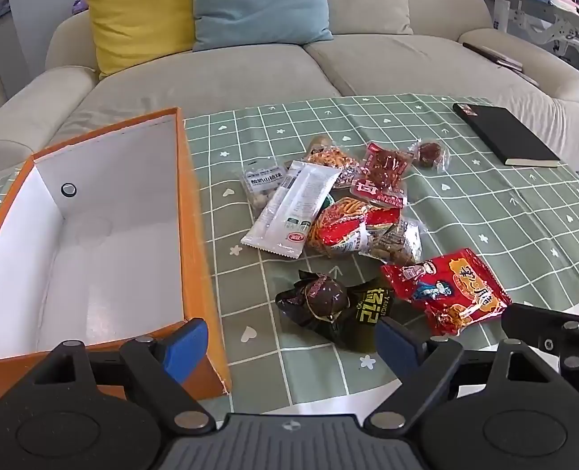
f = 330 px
Question: From the viewpoint of this shot, is the spot at pixel (505, 204) under 20 cm away?
Answer: No.

Question: From the viewpoint of this shot, is the spot at pixel (365, 360) under 20 cm away?
Answer: No.

Question: From the viewpoint of this shot, is the spot at pixel (274, 36) under 220 cm away?
Answer: Yes.

